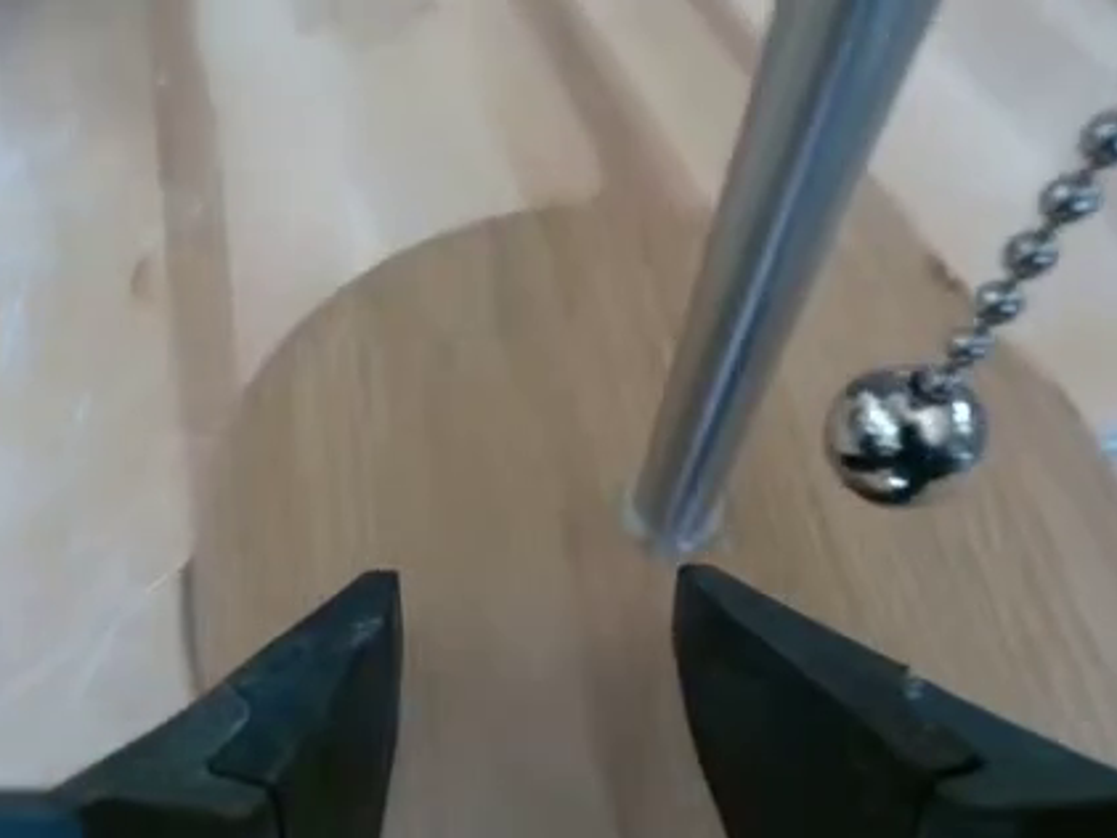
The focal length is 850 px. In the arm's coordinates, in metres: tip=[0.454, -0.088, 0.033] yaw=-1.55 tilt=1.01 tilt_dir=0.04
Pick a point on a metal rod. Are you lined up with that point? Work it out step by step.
Metal rod: at (850, 49)
Going straight down, the gripper lands at: (539, 706)
Gap right in the image ≈ 0.022 m
Gap up in the image ≈ 0.018 m
Image right, in the arm's axes = (cos(yaw), sin(yaw)) = (cos(-1.55), sin(-1.55)) = (0.021, -1.000)
Image up, in the arm's axes = (-sin(yaw), cos(yaw)) = (1.000, 0.021)
Move = gap right · image right + gap up · image up = 0.022 · (0.021, -1.000) + 0.018 · (1.000, 0.021) = (0.018, -0.022) m
Goal = tip + move = (0.454, -0.088) + (0.018, -0.022) = (0.472, -0.110) m
Length of the move = √(0.018² + (-0.022)²) = 0.028 m
Lined up (within 0.02 m)? 0.028 ≥ 0.02, so no
